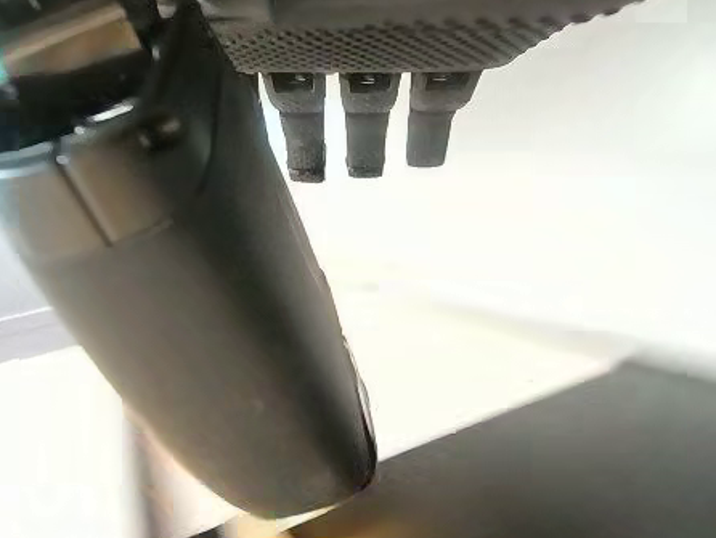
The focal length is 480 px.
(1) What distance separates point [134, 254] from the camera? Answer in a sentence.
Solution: Relative to the camera, point [134, 254] sits at a depth of 6.0cm.
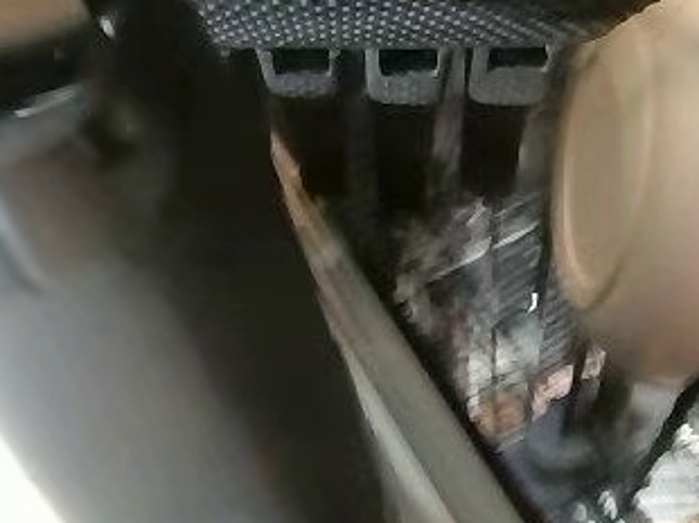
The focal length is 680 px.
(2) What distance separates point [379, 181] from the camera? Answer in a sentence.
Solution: Relative to the camera, point [379, 181] sits at a depth of 15.6cm.
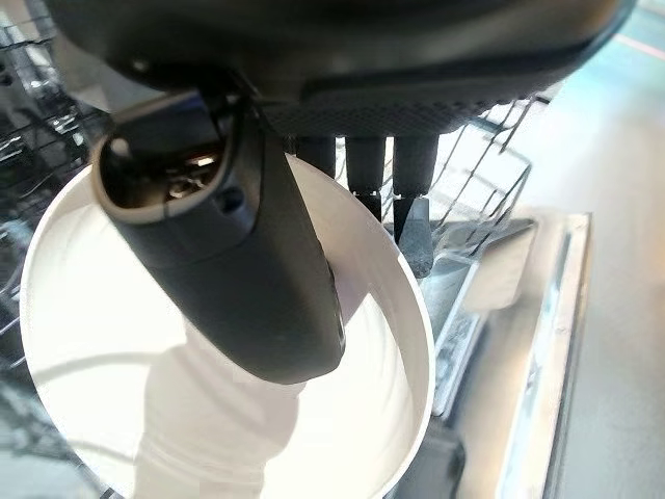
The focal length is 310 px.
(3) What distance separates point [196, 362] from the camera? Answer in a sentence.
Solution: Relative to the camera, point [196, 362] sits at a depth of 15.4cm.
